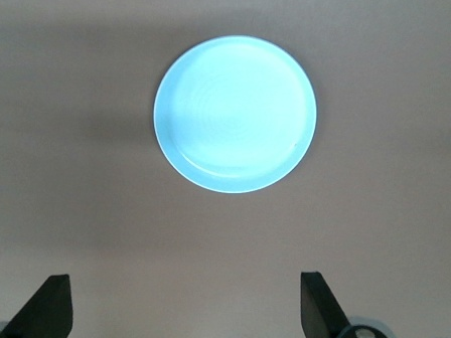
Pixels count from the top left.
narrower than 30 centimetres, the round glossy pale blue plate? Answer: Yes.
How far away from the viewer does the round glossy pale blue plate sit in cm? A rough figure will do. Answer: 46 centimetres.
